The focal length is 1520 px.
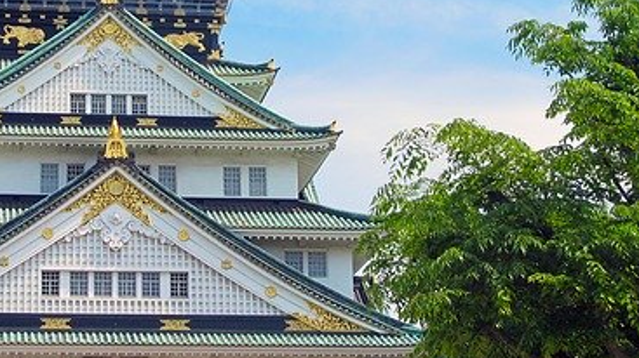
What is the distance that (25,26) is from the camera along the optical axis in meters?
57.3

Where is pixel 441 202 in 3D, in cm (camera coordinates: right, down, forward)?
(205, 39, 2574)

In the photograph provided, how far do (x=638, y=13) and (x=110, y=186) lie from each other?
898 inches

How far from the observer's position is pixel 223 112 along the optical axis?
51796mm

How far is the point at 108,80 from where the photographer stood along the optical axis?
52.0 metres

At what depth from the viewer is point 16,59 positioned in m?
54.1

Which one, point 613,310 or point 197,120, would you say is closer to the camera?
point 613,310

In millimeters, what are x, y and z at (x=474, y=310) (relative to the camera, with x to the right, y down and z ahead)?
(2458, 2087, 24403)

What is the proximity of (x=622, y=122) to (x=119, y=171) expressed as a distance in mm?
23562

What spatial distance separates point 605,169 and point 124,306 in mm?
22905

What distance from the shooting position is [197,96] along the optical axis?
5189 cm

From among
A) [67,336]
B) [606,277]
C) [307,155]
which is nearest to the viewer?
[606,277]

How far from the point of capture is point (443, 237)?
82.5 ft

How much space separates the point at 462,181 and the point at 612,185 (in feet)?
8.25

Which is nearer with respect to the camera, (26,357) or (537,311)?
(537,311)

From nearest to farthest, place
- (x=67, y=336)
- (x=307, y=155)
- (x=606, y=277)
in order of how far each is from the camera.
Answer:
(x=606, y=277), (x=67, y=336), (x=307, y=155)

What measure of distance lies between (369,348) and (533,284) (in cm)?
2119

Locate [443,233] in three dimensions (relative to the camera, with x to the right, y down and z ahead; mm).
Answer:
(2022, 897, 25099)

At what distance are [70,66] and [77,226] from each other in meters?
8.24

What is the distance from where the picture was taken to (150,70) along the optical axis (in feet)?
172

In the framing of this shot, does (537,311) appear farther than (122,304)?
No

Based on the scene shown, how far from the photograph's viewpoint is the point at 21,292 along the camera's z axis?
44.7 metres

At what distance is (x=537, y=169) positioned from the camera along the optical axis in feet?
84.3
